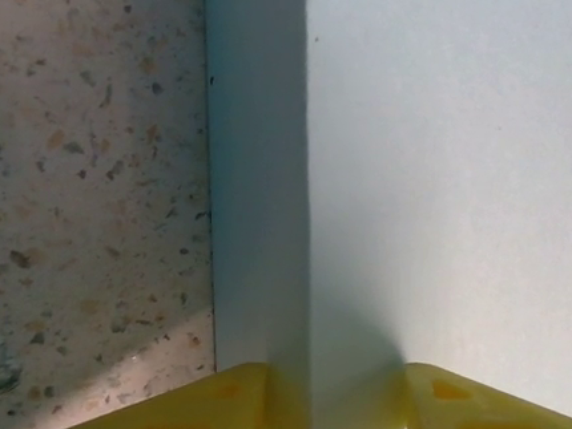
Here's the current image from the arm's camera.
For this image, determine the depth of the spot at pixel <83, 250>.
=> The distance from the camera to the spot at pixel <83, 250> is 98 mm.
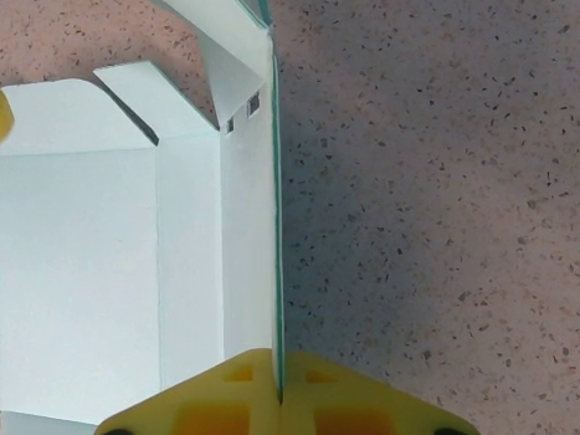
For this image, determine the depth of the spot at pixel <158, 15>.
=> The distance from the camera to the spot at pixel <158, 15> is 266 mm.
